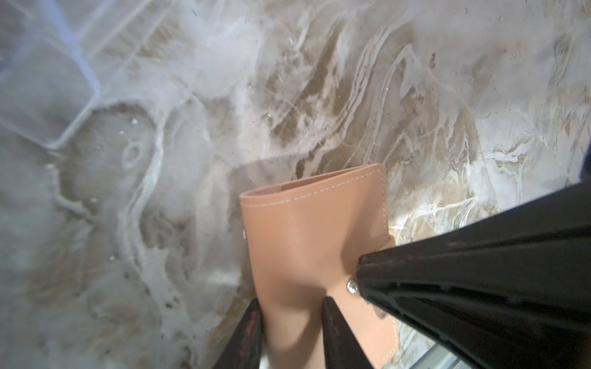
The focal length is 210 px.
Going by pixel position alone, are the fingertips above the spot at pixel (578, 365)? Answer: Yes.
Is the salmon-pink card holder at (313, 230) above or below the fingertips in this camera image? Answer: The salmon-pink card holder at (313, 230) appears above the fingertips in the camera image.
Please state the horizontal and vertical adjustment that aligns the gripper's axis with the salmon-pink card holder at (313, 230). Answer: It needs 10 millimeters right and 38 millimeters up.
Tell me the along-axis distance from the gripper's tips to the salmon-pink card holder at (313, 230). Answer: Estimated 7 millimeters.
